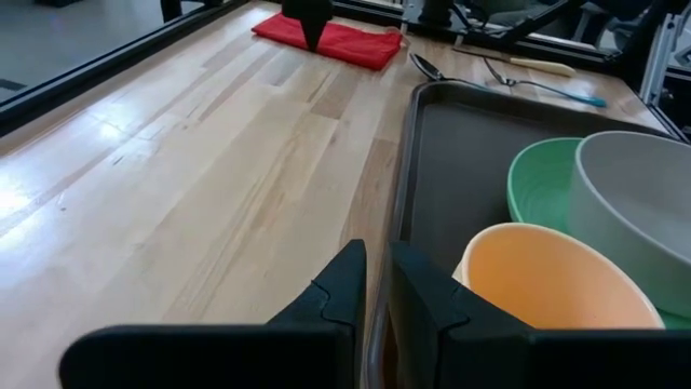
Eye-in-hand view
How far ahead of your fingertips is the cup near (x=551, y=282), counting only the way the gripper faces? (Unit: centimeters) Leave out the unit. 6.2
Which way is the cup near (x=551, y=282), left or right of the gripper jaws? right
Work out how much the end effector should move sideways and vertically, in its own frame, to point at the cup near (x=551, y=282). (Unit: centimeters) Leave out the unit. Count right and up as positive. 9.8, -5.0
